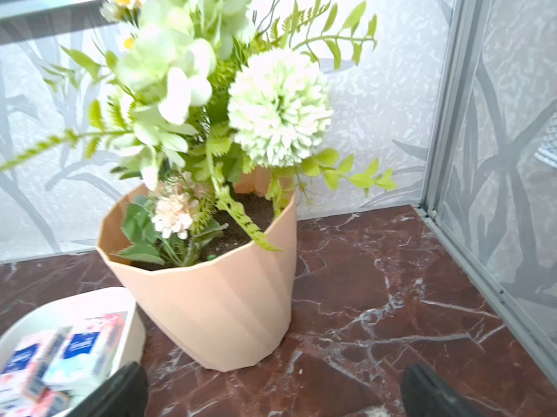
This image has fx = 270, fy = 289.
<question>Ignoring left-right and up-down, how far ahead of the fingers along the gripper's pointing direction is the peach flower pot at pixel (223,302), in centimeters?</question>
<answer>Estimated 11.3 cm.</answer>
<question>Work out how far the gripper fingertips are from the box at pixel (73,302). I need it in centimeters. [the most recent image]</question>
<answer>39.0 cm.</answer>
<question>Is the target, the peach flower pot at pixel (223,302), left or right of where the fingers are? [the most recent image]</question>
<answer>Left, as far as I can tell.</answer>
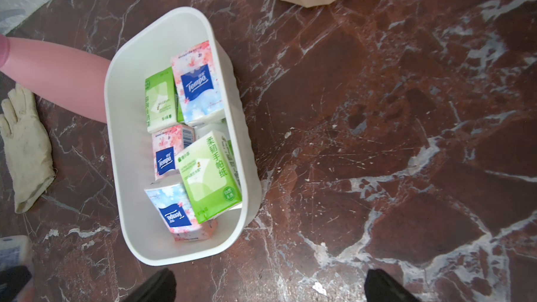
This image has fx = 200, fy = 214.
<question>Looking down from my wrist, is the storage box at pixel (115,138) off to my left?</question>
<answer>yes</answer>
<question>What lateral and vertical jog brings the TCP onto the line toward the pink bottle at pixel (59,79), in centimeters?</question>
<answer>24.4 cm left and 6.5 cm up should do it.</answer>
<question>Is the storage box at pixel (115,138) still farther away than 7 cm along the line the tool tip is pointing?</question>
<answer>yes</answer>
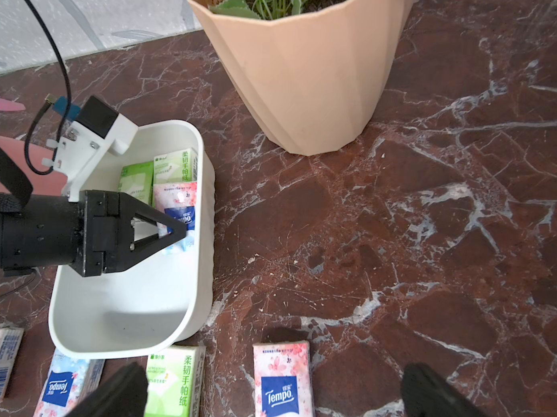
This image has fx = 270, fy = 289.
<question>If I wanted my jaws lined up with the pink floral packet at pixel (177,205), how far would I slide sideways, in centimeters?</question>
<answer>Maybe 11.1 cm left.</answer>
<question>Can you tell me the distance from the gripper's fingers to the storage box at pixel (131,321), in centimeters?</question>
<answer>Looks like 28.9 cm.</answer>
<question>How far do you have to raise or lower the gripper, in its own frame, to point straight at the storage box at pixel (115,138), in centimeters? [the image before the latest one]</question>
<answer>Nudge it 0.3 cm up.</answer>
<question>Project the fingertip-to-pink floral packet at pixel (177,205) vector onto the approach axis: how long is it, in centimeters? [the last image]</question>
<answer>21.6 cm in the pointing direction.</answer>
